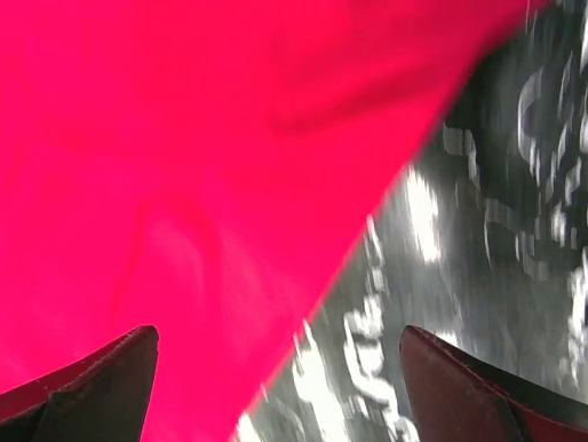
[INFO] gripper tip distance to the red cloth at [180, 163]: 112mm.
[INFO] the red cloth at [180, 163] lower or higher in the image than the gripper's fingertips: Higher.
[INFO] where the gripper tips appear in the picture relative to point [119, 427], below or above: Above.
